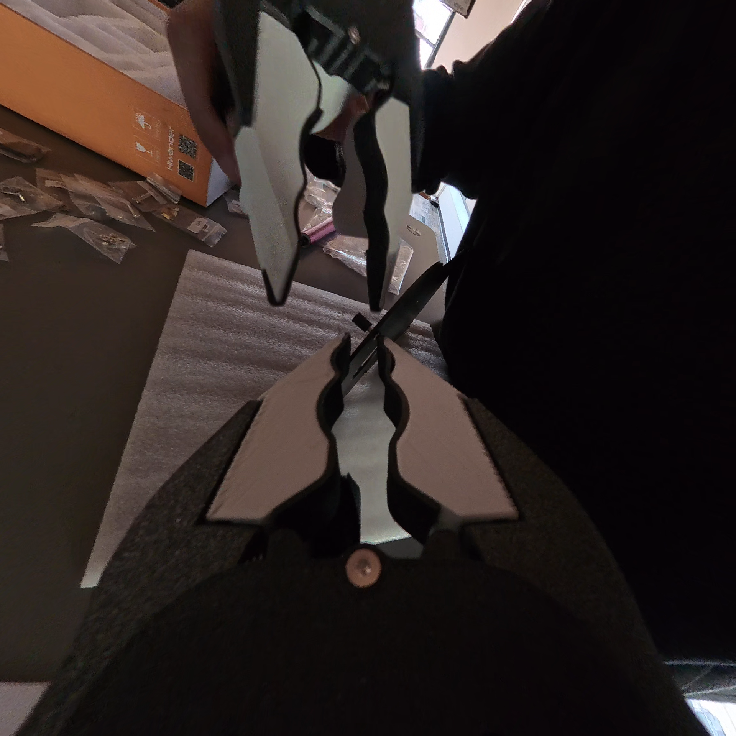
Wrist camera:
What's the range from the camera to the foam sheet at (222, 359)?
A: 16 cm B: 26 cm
B
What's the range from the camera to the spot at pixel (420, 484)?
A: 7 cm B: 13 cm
A
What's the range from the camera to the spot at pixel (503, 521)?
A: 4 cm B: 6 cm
B
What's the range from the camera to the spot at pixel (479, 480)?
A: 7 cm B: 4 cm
A
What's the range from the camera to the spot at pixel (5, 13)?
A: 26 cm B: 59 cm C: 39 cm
A
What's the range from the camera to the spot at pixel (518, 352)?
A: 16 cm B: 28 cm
B
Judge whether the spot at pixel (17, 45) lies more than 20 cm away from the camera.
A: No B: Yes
B
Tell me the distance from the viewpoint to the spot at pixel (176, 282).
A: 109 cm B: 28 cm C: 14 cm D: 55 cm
B
